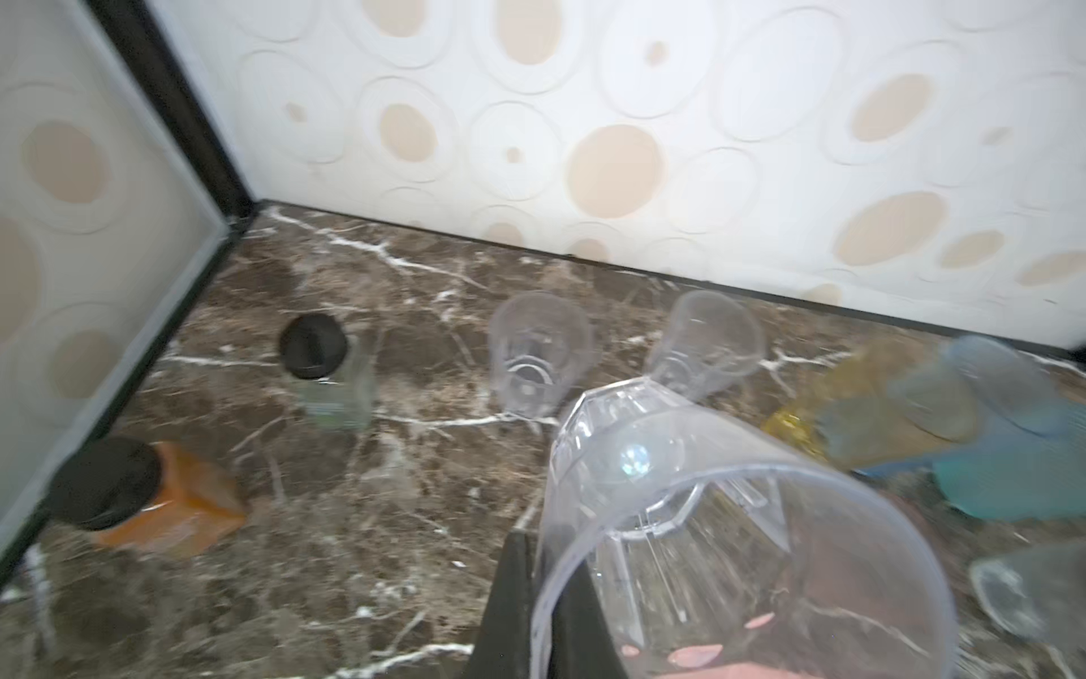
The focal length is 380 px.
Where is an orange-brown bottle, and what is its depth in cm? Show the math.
Position in the image: (153, 498)
Endpoints: (138, 550), (157, 442)
Size in pixels = √((157 - 138)² + (550 - 442)²) = 110 px
Real size ≈ 6.0 cm
Depth = focal length · real size / size in pixels = 380 · 6.0 / 110 = 20.7 cm
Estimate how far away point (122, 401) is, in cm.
35.3
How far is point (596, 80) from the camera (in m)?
0.347
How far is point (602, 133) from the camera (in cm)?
38.6
